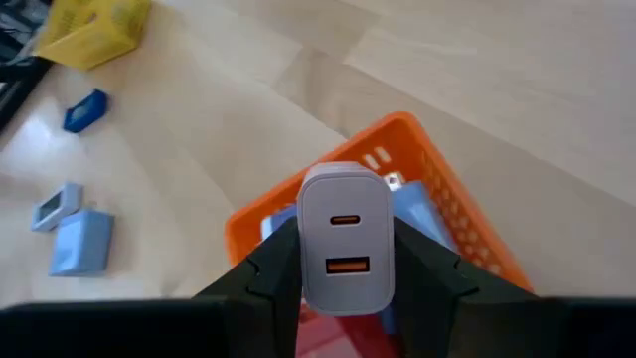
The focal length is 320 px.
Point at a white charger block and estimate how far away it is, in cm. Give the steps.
Location: (63, 204)
Edges: (31, 228), (81, 188)
Size in pixels = √((81 - 31)² + (228 - 188)²) = 64 px
Actual size ≈ 7.1 cm
Depth = focal length × actual size / size in pixels = 320 × 7.1 / 64 = 35.5 cm
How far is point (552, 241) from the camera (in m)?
0.151
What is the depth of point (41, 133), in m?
0.485
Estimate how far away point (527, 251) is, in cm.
15.5
